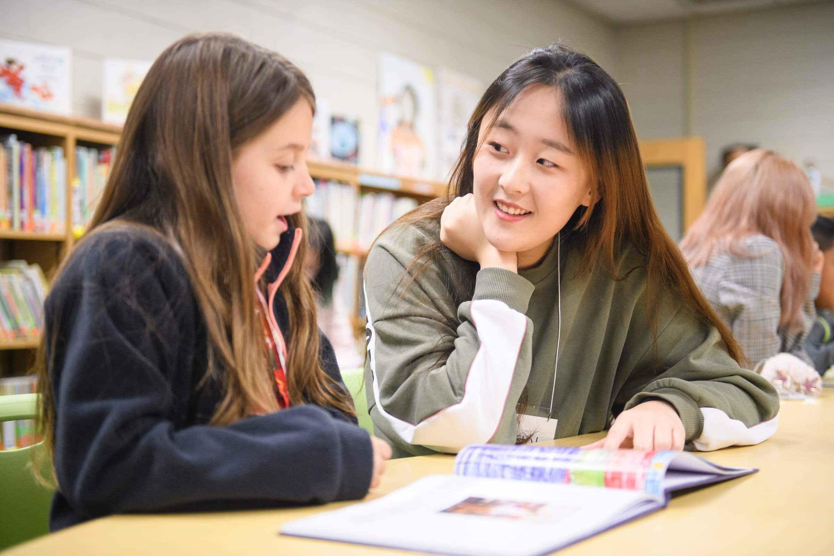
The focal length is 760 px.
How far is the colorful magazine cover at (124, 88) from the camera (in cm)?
305.3
